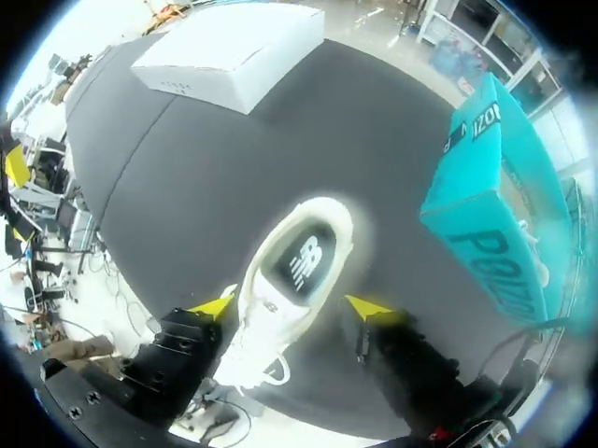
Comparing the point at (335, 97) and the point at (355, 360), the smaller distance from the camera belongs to the point at (355, 360).
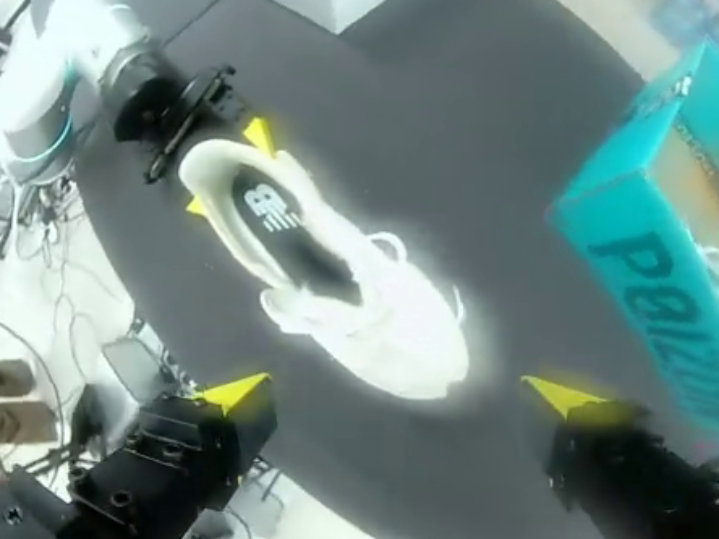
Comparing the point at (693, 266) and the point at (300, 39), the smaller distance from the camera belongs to the point at (693, 266).
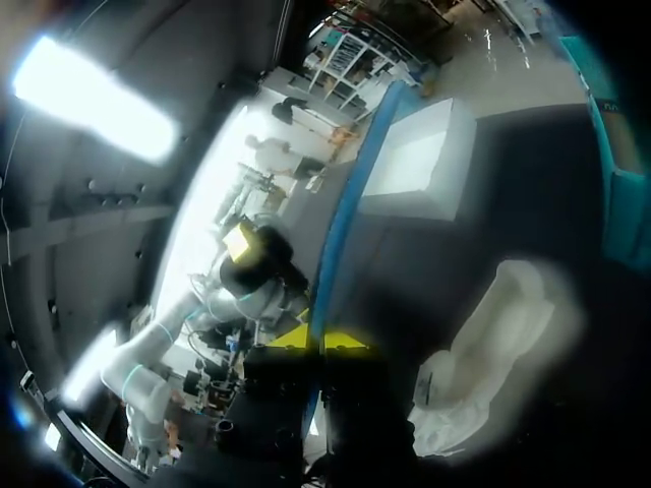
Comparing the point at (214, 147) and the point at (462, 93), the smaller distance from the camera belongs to the point at (462, 93).
